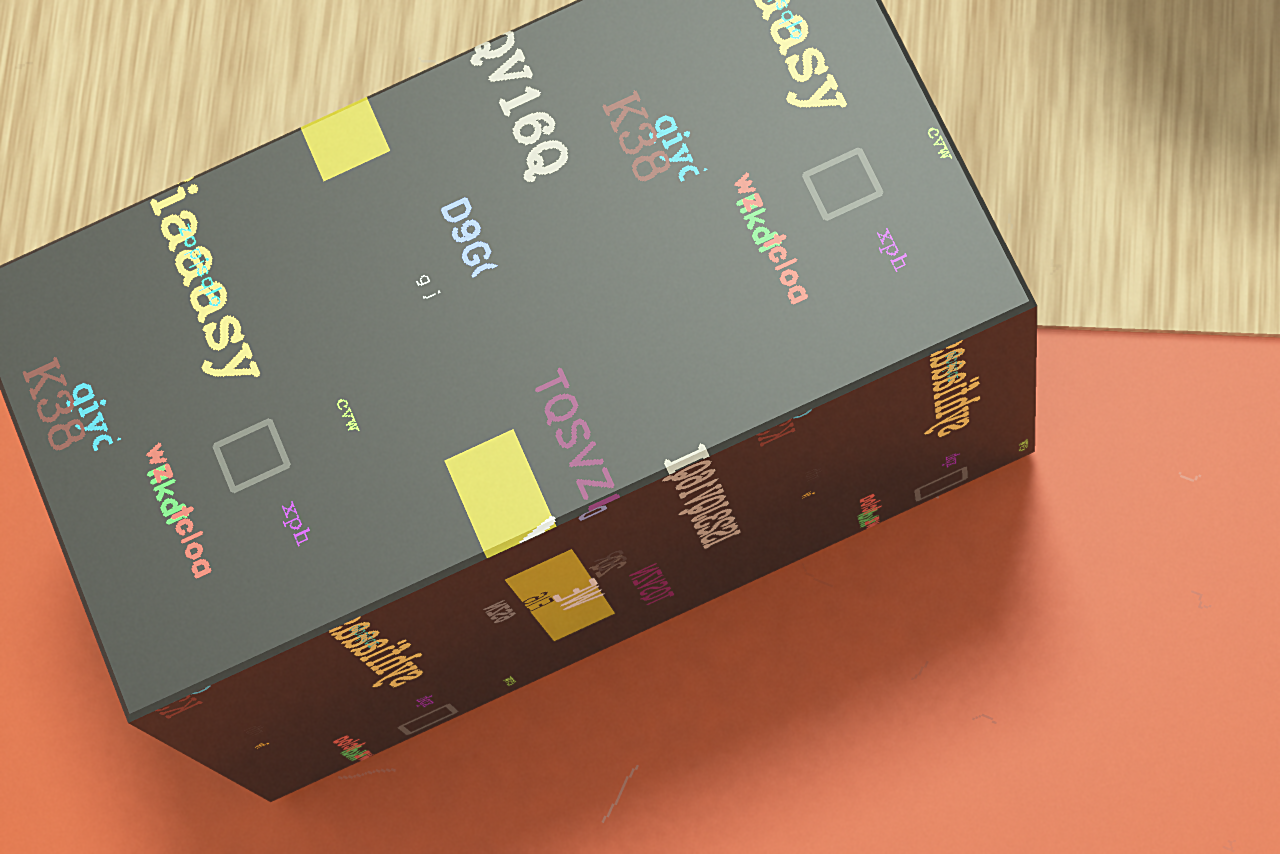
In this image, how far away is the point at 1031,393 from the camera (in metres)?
0.408

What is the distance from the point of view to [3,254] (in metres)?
0.472

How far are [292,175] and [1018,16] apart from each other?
5.28 inches

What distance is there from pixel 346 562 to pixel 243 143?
0.400 ft

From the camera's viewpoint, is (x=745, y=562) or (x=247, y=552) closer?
(x=247, y=552)

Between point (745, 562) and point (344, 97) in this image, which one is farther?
point (344, 97)

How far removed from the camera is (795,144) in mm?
379

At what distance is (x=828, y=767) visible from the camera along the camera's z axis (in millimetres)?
434

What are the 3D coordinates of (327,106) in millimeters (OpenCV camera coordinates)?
(-51, -53, 472)

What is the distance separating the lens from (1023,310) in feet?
1.213

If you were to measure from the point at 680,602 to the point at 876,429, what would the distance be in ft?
0.184

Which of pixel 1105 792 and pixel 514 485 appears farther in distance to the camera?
pixel 1105 792

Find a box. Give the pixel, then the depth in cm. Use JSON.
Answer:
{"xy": [509, 369], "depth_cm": 37.6}

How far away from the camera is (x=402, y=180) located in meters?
0.385

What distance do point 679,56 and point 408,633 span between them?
0.086 m

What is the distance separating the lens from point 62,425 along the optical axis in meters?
0.382

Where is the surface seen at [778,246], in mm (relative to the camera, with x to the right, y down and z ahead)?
(18, -24, 376)

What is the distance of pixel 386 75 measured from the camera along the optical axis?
47.2cm
